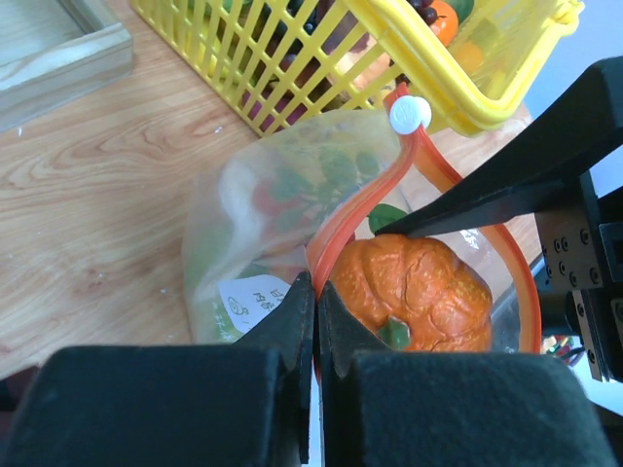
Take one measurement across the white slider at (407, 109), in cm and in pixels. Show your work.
True size: about 1.6 cm
Opposite edges: (401, 97), (417, 129)
Apparent size = sqrt((417 - 401)^2 + (129 - 97)^2) = 36 px
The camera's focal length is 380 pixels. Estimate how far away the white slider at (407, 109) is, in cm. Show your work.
Depth = focal length * true size / apparent size = 380 * 1.6 / 36 = 16.9 cm
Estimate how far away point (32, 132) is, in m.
0.314
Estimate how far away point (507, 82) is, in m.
0.225
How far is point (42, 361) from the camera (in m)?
0.287
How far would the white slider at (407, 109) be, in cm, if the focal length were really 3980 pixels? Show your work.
Depth = focal length * true size / apparent size = 3980 * 1.6 / 36 = 176.9 cm
